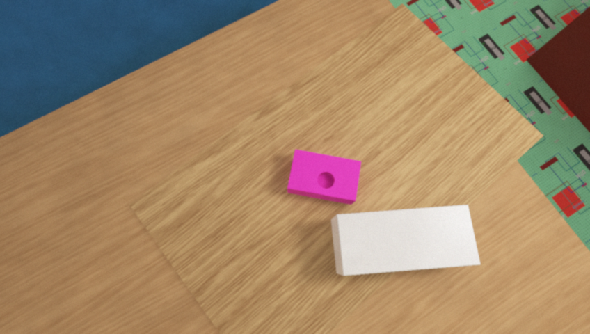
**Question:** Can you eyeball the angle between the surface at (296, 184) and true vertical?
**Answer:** 90°

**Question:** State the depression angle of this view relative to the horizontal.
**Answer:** 75°

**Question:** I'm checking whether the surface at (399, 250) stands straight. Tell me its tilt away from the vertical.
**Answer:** 90°

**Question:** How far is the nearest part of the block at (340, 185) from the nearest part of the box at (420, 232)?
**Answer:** 1.7 cm

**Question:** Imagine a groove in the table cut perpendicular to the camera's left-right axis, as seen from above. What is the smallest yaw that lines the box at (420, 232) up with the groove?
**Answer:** 83°

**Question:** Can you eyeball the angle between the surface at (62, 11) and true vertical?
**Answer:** 0°

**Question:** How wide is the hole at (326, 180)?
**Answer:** 2.1 cm

